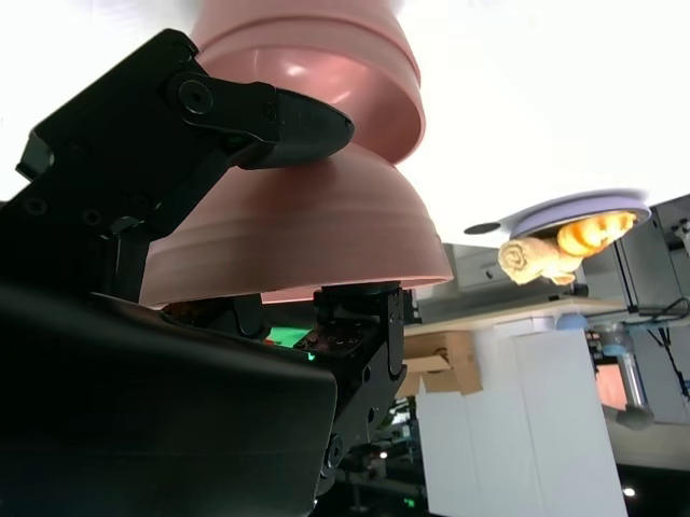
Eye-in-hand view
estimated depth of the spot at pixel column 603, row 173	504 mm
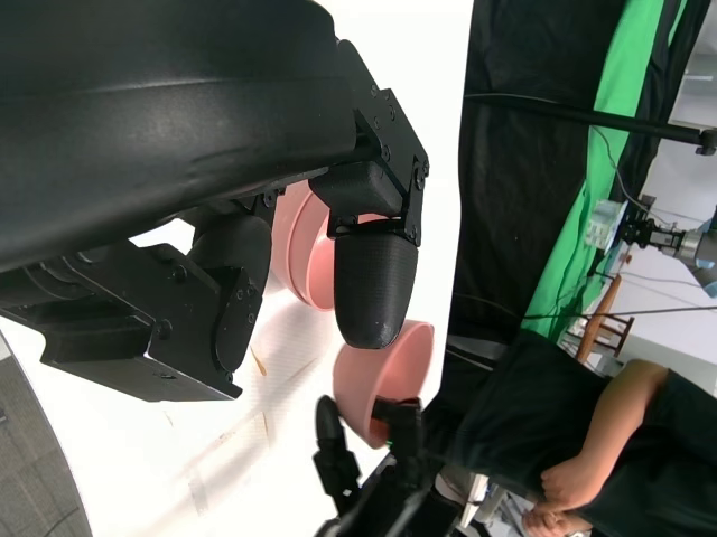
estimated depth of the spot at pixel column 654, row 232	1203 mm
